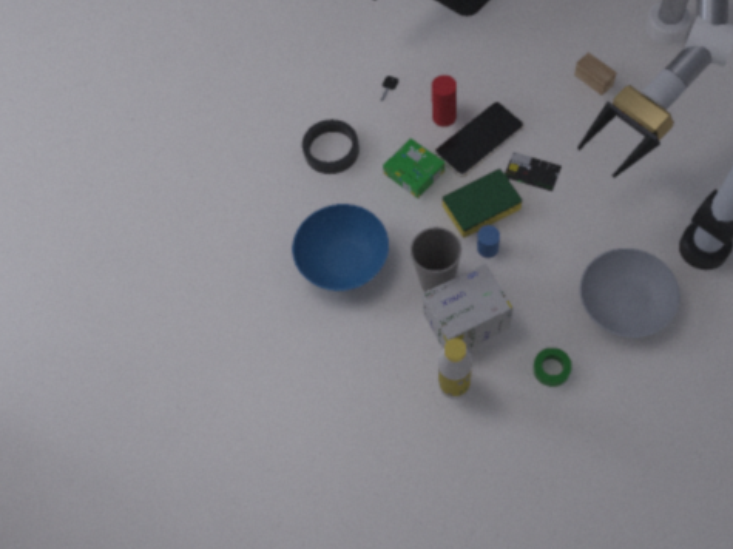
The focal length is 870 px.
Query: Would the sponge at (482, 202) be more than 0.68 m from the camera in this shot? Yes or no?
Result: Yes.
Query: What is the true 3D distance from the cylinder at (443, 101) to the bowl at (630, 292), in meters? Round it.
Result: Around 0.4 m.
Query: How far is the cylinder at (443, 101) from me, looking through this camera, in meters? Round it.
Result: Around 1.5 m.
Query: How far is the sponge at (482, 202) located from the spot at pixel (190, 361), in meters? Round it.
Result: Around 0.5 m.
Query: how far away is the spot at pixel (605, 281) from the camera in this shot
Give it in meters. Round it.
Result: Around 1.4 m.
